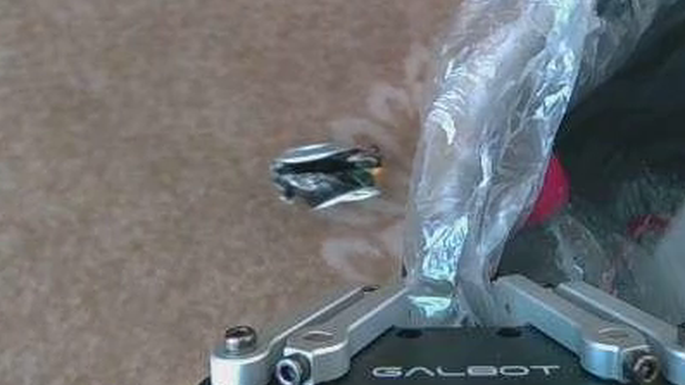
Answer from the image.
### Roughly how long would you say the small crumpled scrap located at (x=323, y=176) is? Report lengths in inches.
2.8

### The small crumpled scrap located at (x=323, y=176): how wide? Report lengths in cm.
4.5

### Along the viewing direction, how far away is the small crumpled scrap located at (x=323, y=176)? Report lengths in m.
0.466

